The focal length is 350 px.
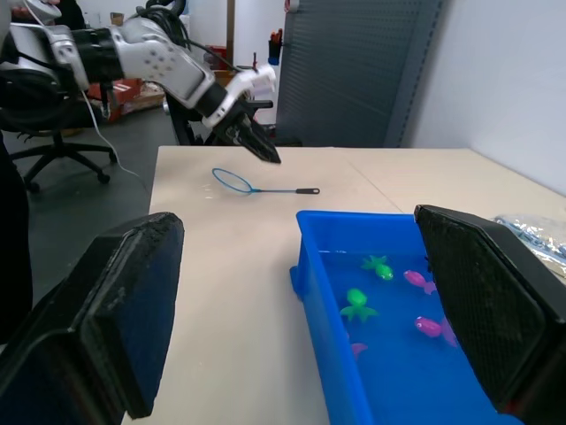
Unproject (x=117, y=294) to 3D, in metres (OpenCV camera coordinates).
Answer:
(-0.029, 0.015, 0.059)

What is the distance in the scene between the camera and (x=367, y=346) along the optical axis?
29.5cm

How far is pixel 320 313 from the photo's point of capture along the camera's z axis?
10.51 inches

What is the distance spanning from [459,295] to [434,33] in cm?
103.8

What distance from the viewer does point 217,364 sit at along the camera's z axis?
0.921 feet

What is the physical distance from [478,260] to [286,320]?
27.4 centimetres

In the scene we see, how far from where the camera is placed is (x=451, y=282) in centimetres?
8.2

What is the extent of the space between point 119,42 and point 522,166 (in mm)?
808

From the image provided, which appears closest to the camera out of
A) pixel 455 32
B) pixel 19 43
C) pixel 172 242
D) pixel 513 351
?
pixel 513 351

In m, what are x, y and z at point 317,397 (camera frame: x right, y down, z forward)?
(0.026, 0.143, 0.261)

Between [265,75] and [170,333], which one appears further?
[265,75]

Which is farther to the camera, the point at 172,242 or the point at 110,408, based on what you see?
the point at 172,242

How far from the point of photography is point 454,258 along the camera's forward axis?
0.264ft

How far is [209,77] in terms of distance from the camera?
44.2cm

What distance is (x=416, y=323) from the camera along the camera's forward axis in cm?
31.5

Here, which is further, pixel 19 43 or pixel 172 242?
pixel 19 43

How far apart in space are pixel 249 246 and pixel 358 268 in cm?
13.2

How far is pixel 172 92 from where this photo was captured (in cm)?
43.9

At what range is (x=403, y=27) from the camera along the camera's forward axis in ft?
3.05

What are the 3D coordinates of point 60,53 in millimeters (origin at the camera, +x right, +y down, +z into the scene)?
(-237, -165, 365)

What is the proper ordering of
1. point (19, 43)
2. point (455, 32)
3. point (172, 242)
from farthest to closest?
1. point (455, 32)
2. point (19, 43)
3. point (172, 242)

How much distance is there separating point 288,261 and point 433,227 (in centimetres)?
31.8

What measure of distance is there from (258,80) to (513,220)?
1.409 feet
